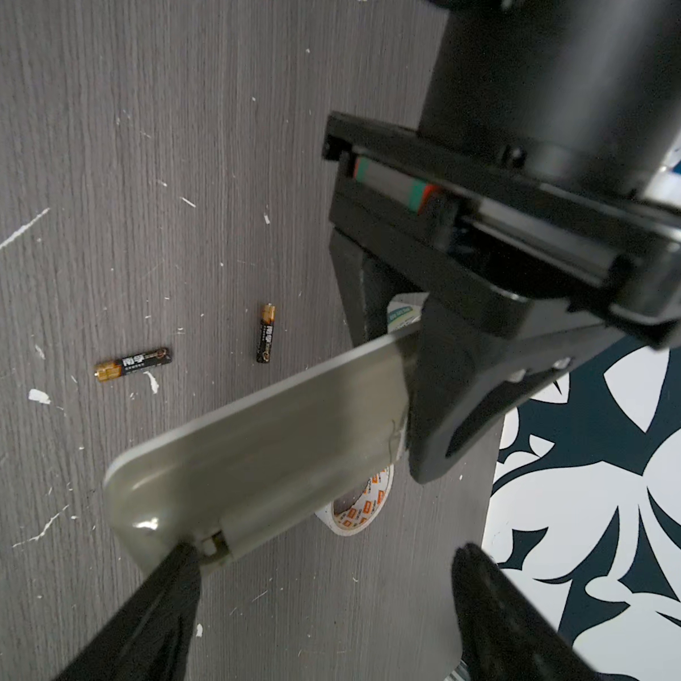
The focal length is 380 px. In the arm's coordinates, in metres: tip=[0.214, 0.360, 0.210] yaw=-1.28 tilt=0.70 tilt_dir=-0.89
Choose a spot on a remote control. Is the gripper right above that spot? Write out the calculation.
Remote control: at (274, 436)
Going straight down, the gripper lands at: (287, 526)
Error right in the picture ~ -0.003 m
Error up in the picture ~ 0.026 m
Picture right, in the arm's axes = (cos(yaw), sin(yaw)) = (cos(-1.28), sin(-1.28)) = (0.287, -0.958)
Picture up, in the arm's axes = (-sin(yaw), cos(yaw)) = (0.958, 0.287)
Move = error right * picture right + error up * picture up = -0.003 * (0.287, -0.958) + 0.026 * (0.958, 0.287) = (0.024, 0.010) m
Goal = tip + move = (0.214, 0.360) + (0.024, 0.010) = (0.238, 0.370) m
Length of the move = sqrt(0.024**2 + 0.010**2) = 0.026 m
Lined up (within 0.02 m)? 0.026 >= 0.02, so no
